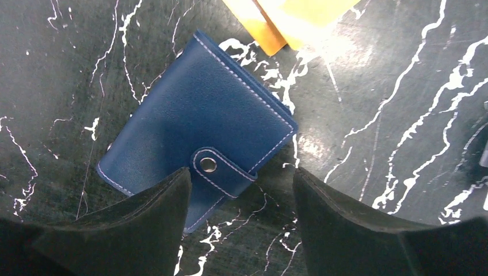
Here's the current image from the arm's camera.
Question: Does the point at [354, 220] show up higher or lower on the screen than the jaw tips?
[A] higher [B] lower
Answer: B

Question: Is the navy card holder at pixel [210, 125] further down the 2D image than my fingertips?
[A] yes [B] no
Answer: B

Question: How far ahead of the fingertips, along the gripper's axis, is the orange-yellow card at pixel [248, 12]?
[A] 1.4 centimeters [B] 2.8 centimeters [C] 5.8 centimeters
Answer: C

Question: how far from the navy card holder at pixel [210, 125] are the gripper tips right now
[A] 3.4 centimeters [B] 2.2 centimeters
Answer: A

